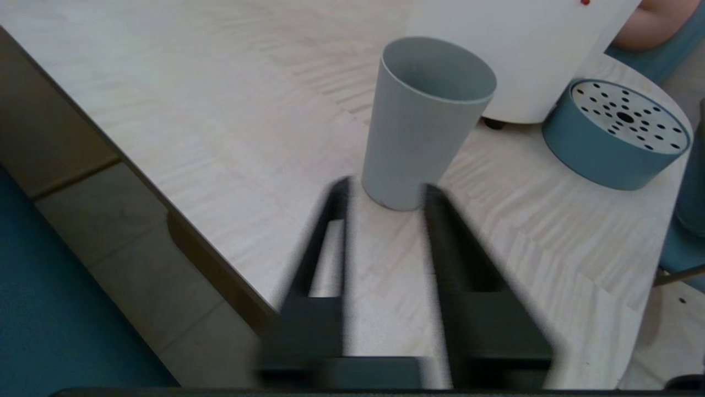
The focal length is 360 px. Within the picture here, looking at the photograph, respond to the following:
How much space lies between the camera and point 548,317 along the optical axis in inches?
10.50

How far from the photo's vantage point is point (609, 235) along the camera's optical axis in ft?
1.082

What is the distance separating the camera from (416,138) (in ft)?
0.802

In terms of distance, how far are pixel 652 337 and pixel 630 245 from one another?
1.103 meters

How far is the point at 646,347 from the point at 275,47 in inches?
52.84

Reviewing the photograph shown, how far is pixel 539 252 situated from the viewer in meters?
0.306

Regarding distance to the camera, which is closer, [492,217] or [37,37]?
[492,217]

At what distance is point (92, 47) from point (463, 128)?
425 millimetres

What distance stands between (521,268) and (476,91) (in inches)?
5.75

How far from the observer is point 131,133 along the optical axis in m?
0.324

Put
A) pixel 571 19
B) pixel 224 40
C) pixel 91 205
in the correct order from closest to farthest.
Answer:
pixel 571 19, pixel 224 40, pixel 91 205

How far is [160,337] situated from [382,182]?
3.118 ft

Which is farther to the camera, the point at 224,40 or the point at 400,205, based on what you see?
the point at 224,40

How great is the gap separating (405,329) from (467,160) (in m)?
0.199

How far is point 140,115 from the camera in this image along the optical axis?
0.341 meters

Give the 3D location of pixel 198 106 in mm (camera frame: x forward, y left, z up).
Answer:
(363, 158, 98)

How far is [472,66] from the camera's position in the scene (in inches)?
10.29

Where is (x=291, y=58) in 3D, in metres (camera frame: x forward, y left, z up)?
(0.449, 0.078, 0.181)

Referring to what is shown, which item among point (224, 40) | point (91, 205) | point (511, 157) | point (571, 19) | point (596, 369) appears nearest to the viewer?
point (596, 369)

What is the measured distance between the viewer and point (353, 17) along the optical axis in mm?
550

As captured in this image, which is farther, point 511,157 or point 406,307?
point 511,157

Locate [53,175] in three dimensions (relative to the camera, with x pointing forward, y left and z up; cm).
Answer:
(113.0, 95.7, 8.8)

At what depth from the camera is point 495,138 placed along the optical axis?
1.314 feet
